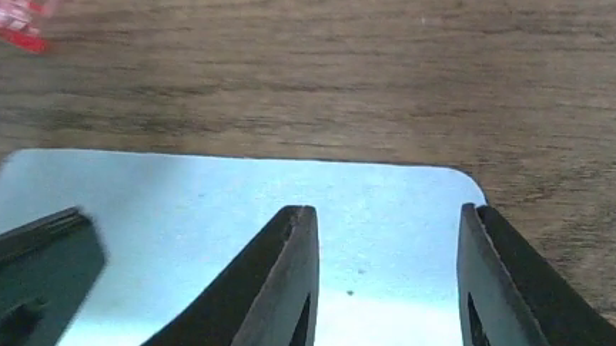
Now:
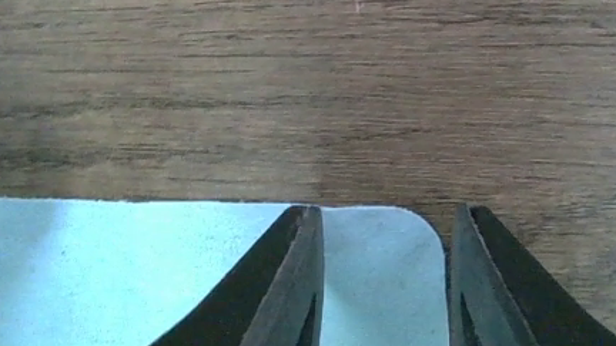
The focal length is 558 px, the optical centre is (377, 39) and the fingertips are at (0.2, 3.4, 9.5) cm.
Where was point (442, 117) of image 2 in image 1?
[484, 101]
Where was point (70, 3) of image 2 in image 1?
[213, 13]
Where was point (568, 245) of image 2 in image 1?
[577, 199]
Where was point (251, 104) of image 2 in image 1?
[343, 89]
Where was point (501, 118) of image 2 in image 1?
[527, 103]
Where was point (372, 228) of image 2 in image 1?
[430, 183]
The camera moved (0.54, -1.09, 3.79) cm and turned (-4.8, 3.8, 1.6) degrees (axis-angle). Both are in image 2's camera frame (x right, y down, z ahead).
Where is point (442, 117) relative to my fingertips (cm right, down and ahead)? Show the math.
In image 1: (484, 101)
Lens distortion: small
With the camera's turn undone = (484, 101) rotated by (4.8, -3.8, -1.6) degrees = (447, 51)
Disparity in y = 51 - 117 = -66 px
Pixels from centre = 51 - 39 = 12 px
Depth = (focal length * move down - pixels from centre * move ahead) / disparity = (558 * (-1.09) - 12 * 3.79) / (-66) = (-608.22 - 45.48) / (-66) = -653.7 / (-66) = 9.9 cm
Right of the camera = (x - centre x) * depth / focal length = (442 - 377) * 9.9 / 558 = 1.2 cm
Down from the camera = (y - centre y) * depth / focal length = (117 - 39) * 9.9 / 558 = 1.4 cm
Offset = (right, down, depth) - fingertips = (1.2, 1.4, 9.9) - (0.2, 3.4, 9.5) = (1.0, -2.0, 0.4) cm
Between the fingers? maybe
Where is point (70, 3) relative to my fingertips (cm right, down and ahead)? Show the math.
In image 1: (213, 13)
Lens distortion: small
With the camera's turn undone = (213, 13) rotated by (4.8, -3.8, -1.6) degrees = (169, -30)
Disparity in x = 169 - 70 = 99 px
Pixels from centre = 169 - 377 = -208 px
Depth = (focal length * move right - pixels from centre * move ahead) / disparity = (558 * 0.54 - (-208) * 3.79) / 99 = (301.32 - (-788.32)) / 99 = 1089.64 / 99 = 11.0 cm
Right of the camera = (x - centre x) * depth / focal length = (70 - 377) * 11.0 / 558 = -6.1 cm
Down from the camera = (y - centre y) * depth / focal length = (3 - 39) * 11.0 / 558 = -0.7 cm
Offset = (right, down, depth) - fingertips = (-6.1, -0.7, 11.0) - (0.2, 3.4, 9.5) = (-6.3, -4.1, 1.5) cm
Between the fingers? no
